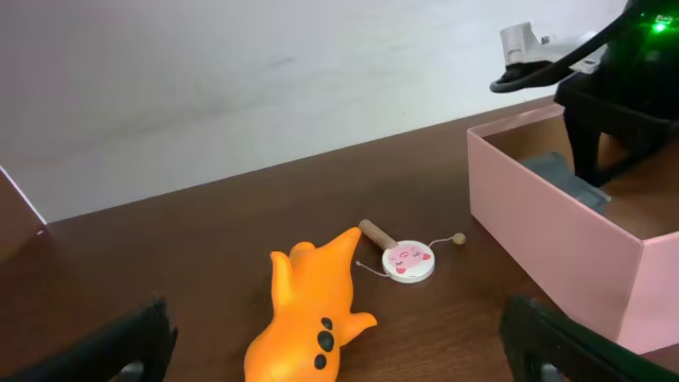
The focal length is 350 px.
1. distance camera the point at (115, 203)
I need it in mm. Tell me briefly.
Roughly 642 mm.
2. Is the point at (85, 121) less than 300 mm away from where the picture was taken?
no
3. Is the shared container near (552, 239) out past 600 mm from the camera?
no
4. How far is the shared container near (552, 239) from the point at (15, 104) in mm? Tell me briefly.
764 mm or so.
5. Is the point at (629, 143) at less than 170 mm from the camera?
no
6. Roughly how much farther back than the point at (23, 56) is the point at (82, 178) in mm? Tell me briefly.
Close to 93 mm.
